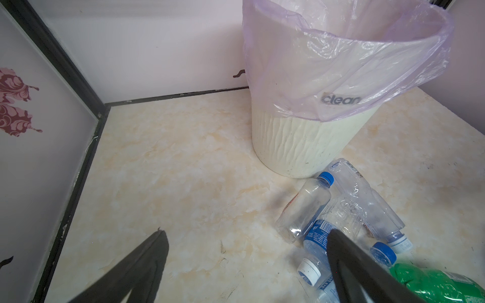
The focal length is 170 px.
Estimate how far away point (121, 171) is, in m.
0.41
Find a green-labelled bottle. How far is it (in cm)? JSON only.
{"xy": [440, 286], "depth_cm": 25.0}
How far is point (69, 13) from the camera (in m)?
0.40
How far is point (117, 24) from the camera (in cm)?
43.3
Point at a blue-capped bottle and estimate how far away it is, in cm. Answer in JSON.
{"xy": [300, 212], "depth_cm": 31.1}
